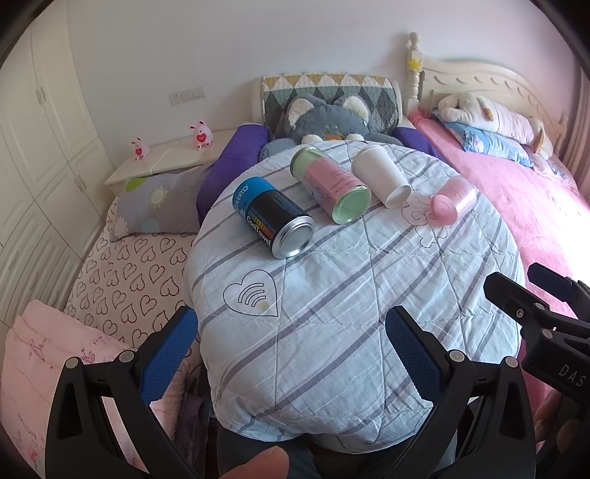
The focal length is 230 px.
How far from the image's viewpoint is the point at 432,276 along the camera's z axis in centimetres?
25.1

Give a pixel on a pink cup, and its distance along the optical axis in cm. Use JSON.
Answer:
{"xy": [451, 201], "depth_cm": 26.7}

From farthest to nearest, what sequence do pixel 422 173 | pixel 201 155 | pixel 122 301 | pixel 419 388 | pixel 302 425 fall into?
pixel 201 155, pixel 122 301, pixel 422 173, pixel 302 425, pixel 419 388

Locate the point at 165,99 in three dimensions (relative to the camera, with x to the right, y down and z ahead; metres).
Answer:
(-0.807, -0.931, 1.091)

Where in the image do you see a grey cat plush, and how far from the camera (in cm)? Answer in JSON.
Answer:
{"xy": [327, 122], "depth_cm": 87.3}

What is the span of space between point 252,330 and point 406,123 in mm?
1192

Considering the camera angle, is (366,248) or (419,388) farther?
(366,248)

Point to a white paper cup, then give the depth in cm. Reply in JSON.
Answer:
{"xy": [381, 178], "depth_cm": 32.4}

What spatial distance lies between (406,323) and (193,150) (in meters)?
1.353

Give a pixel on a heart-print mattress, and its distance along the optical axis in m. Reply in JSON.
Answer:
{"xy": [125, 272], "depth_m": 0.857}

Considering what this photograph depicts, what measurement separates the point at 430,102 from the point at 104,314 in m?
2.005

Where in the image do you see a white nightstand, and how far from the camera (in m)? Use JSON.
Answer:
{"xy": [165, 158], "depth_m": 1.161}

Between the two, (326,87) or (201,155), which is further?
(201,155)

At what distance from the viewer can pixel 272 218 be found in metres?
0.264

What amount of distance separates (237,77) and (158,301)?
1.218 metres

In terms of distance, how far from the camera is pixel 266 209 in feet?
0.895

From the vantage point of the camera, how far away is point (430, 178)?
1.269 ft

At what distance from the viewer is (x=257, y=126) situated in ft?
3.241

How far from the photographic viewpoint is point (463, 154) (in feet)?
2.424

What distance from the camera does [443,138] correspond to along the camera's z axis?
32.91 inches

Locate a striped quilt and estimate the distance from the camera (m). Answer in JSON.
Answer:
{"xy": [331, 294], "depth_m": 0.253}

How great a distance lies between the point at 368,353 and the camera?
0.204 meters

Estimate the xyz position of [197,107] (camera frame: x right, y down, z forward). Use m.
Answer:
(-0.579, -0.847, 1.154)
